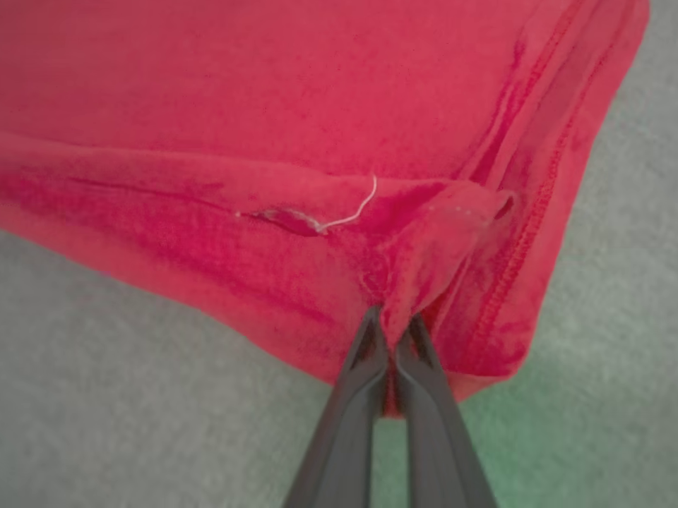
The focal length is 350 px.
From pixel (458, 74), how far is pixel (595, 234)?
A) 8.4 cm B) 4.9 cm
A) 8.4 cm
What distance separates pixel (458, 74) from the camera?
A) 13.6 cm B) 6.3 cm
A) 13.6 cm
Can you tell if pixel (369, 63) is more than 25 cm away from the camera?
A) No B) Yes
A) No
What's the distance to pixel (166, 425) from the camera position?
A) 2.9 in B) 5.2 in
B) 5.2 in
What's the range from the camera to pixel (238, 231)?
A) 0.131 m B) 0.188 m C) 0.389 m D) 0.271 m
A) 0.131 m
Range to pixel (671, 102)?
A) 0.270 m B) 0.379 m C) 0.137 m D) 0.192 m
C) 0.137 m
